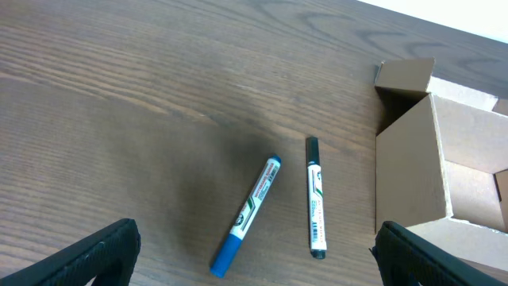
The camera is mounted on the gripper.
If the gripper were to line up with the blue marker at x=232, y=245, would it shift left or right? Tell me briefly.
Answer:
For alignment with the blue marker at x=232, y=245, the direction of travel is left.
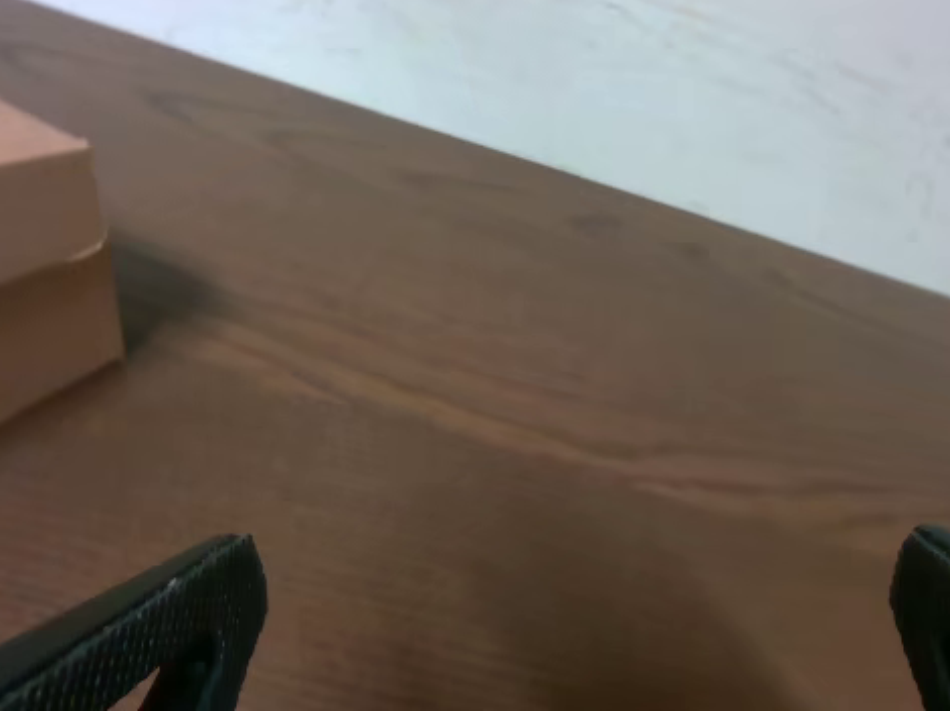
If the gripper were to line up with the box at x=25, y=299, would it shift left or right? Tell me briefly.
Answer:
For alignment with the box at x=25, y=299, the direction of travel is left.
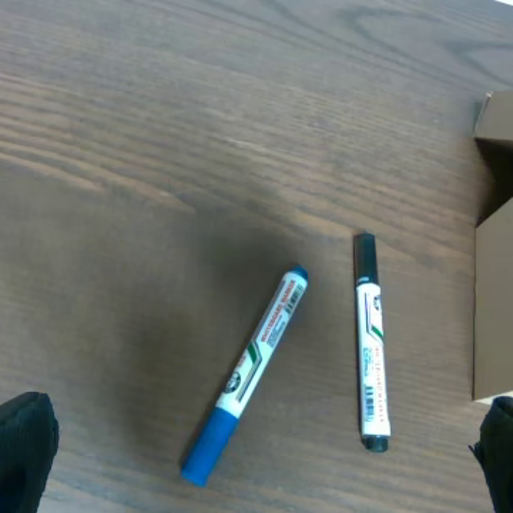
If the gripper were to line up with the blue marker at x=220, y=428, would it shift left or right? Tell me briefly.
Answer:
For alignment with the blue marker at x=220, y=428, the direction of travel is left.
